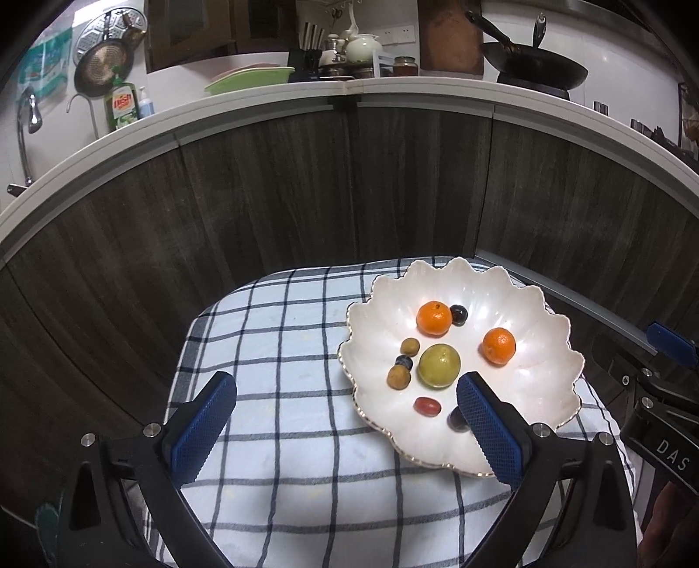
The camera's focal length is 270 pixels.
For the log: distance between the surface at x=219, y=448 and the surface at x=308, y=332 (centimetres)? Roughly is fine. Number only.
20

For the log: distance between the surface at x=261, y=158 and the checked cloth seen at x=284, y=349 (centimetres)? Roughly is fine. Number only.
40

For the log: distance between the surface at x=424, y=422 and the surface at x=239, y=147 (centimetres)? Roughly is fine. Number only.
55

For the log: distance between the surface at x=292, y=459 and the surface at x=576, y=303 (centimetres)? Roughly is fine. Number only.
64

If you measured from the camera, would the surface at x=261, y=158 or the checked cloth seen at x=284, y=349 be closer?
checked cloth seen at x=284, y=349

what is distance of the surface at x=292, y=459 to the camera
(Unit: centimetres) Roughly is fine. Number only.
24

